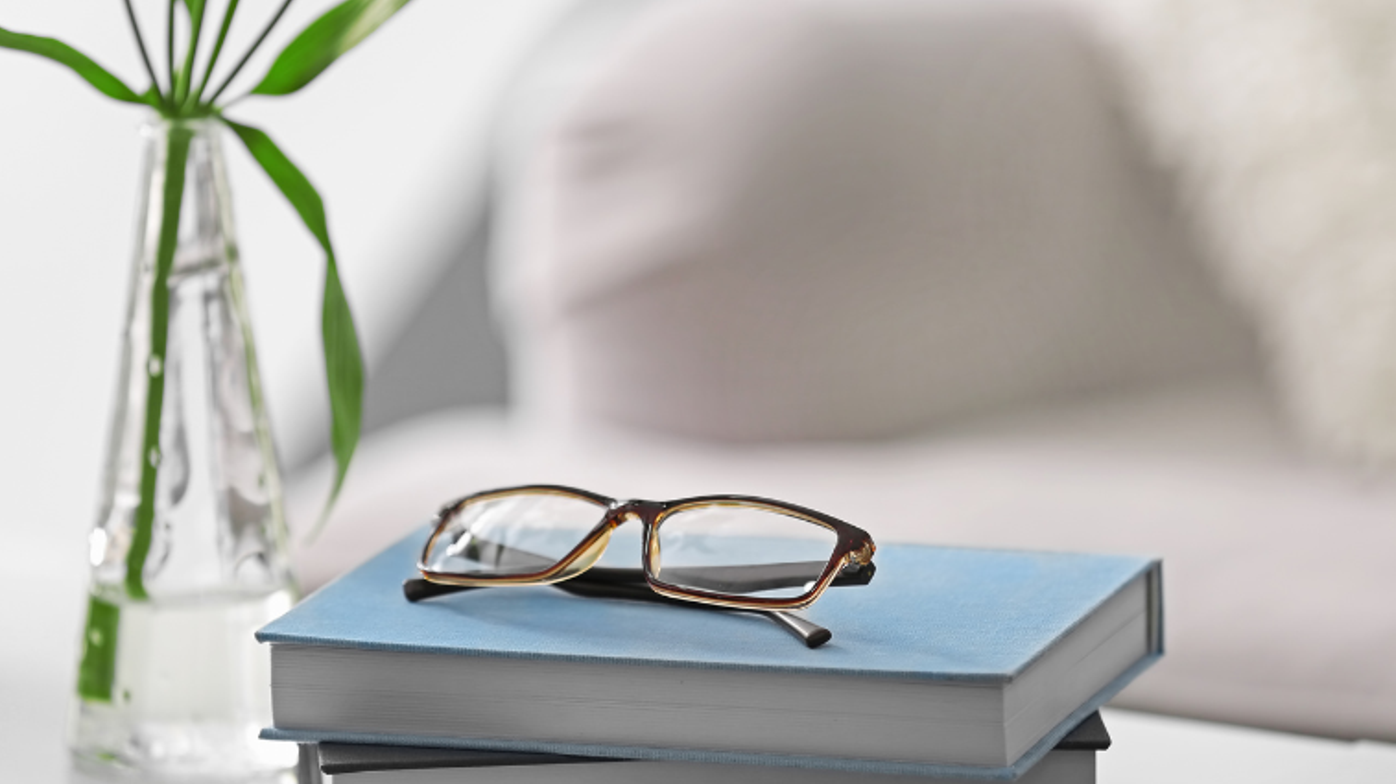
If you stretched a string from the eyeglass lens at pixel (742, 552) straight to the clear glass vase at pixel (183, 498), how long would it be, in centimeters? Looks like 21.6cm.
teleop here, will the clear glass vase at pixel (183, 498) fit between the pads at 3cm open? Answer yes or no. no
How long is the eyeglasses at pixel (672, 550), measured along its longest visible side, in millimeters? It's about 131mm long.
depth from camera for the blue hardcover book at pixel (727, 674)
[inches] It's 31.5in away.
